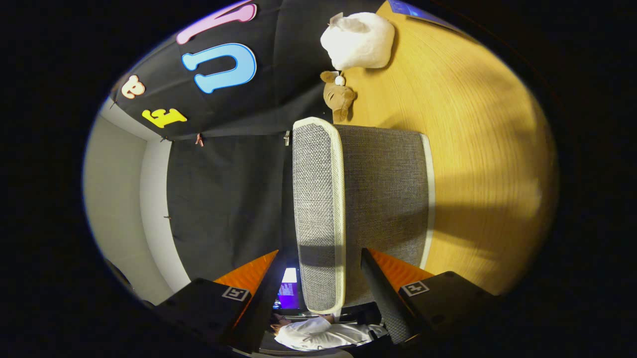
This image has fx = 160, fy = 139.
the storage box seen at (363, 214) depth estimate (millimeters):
160
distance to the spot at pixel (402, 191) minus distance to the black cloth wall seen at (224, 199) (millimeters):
-827
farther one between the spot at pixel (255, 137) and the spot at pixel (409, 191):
spot at pixel (255, 137)
